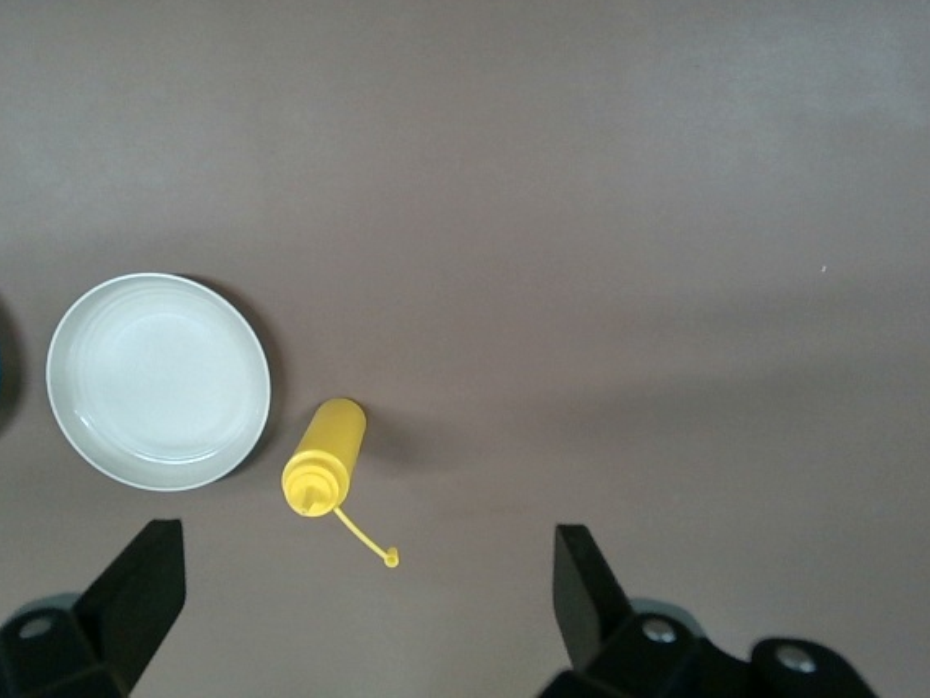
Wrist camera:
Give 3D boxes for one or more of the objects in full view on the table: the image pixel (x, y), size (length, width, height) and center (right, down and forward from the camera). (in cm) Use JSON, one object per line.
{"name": "yellow squeeze bottle", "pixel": [316, 481], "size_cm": [9.8, 4.6, 16.0], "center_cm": [-8.3, 8.9, 50.2]}
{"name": "white plate", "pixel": [156, 380], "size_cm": [19.3, 19.2, 1.9], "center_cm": [-27.2, 3.1, 55.1]}

